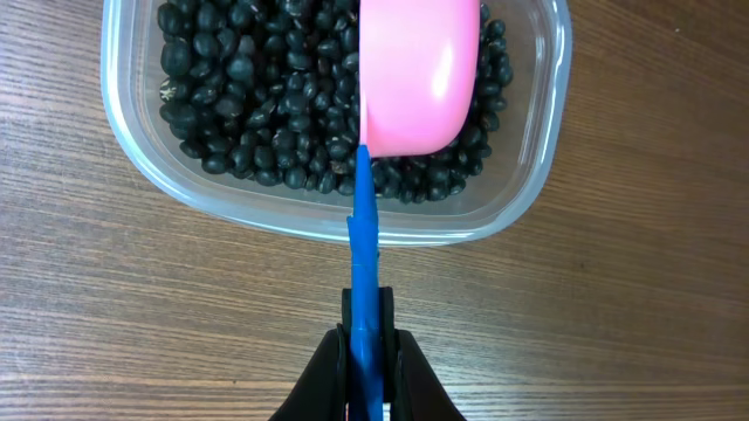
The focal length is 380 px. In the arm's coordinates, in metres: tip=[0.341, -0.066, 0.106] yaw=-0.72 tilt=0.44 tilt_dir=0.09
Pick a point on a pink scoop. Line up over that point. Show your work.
Pink scoop: pixel (417, 33)
Where the gripper would land: (369, 349)
Error right in the picture ≈ 0.020 m
Error up in the picture ≈ 0.084 m
Picture right, in the arm's axes = (cos(yaw), sin(yaw)) = (cos(-0.72), sin(-0.72)) = (0.752, -0.659)
Picture up, in the arm's axes = (-sin(yaw), cos(yaw)) = (0.659, 0.752)
Move = error right × picture right + error up × picture up = 0.020 × (0.752, -0.659) + 0.084 × (0.659, 0.752) = (0.070, 0.050) m
New position = tip + move = (0.341, -0.066) + (0.070, 0.050) = (0.411, -0.016) m
Distance to move = √(0.070² + 0.050²) = 0.086 m
Already lined up (within 0.02 m)? 0.086 ≥ 0.02, so no
